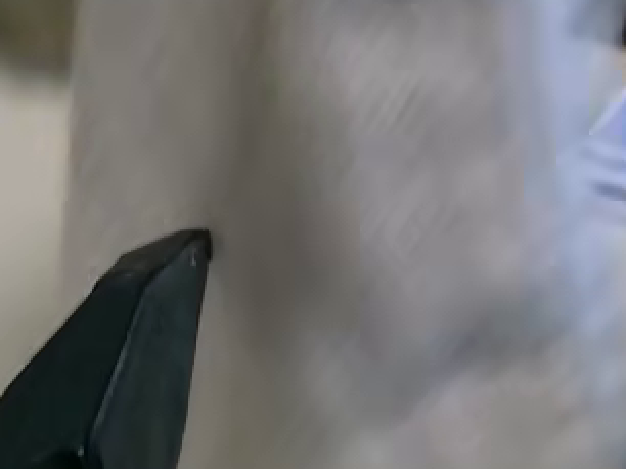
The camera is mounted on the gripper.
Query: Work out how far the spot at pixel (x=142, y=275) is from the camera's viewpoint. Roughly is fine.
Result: 10 centimetres.
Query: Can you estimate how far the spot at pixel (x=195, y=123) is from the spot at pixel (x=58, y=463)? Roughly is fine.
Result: 7 centimetres.
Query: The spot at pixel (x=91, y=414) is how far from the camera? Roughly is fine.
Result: 8 centimetres.
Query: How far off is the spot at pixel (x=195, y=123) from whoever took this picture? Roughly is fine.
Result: 14 centimetres.
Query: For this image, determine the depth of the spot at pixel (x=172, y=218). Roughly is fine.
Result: 15 centimetres.
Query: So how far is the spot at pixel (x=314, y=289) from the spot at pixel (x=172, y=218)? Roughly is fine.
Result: 3 centimetres.
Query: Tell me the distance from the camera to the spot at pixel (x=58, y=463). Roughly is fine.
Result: 8 centimetres.
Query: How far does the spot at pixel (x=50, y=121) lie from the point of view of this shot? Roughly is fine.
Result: 50 centimetres.
